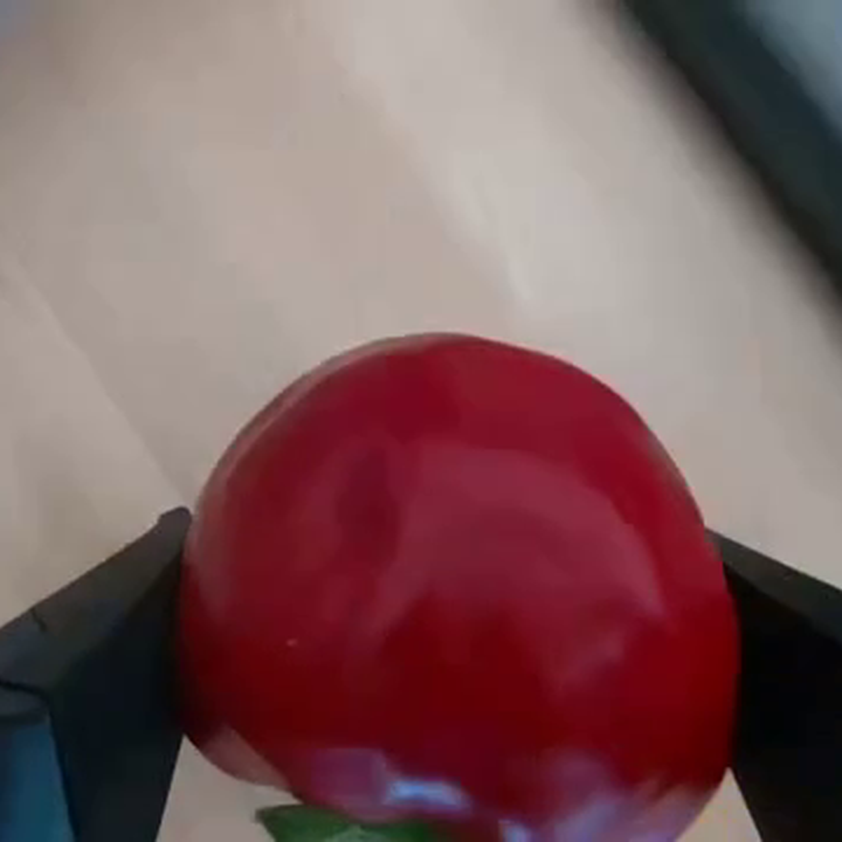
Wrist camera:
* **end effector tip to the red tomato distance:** 4 cm
